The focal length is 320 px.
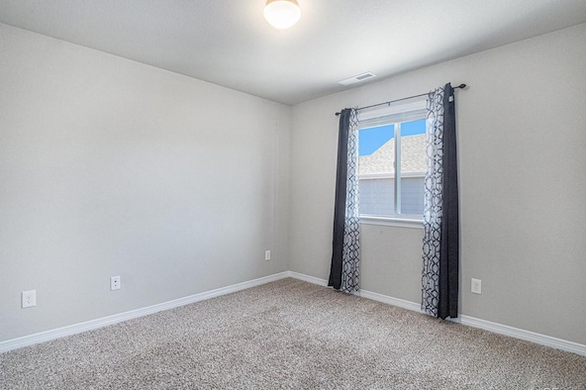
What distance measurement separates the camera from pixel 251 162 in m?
3.95

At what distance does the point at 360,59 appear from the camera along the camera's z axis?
9.48 ft

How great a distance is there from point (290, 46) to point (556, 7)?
1812 mm

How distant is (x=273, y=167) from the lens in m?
4.22

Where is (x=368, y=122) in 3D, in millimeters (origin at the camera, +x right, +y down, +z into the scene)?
(845, -814, 3585)

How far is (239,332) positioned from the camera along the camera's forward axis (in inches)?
104

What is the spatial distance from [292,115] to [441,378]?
11.2 feet

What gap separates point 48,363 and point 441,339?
2.81m

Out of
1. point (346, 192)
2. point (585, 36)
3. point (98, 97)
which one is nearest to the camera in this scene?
point (585, 36)

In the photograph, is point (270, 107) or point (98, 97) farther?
point (270, 107)

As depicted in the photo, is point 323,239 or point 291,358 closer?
point 291,358

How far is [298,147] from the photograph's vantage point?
4.31 metres

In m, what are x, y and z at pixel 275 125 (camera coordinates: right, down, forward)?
(-0.23, -0.92, 4.23)

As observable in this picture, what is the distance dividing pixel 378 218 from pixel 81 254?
110 inches

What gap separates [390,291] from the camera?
132 inches

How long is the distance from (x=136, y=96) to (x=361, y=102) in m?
2.32

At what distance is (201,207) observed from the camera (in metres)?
3.46

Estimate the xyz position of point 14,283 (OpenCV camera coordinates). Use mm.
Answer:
(-2038, 647, 2352)

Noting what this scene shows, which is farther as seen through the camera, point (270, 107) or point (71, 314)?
point (270, 107)

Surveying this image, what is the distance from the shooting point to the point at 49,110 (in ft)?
8.14

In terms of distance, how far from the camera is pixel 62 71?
2.54 meters

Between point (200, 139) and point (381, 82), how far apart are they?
2.03m

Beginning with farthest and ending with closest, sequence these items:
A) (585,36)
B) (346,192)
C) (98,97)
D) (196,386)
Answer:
1. (346,192)
2. (98,97)
3. (585,36)
4. (196,386)
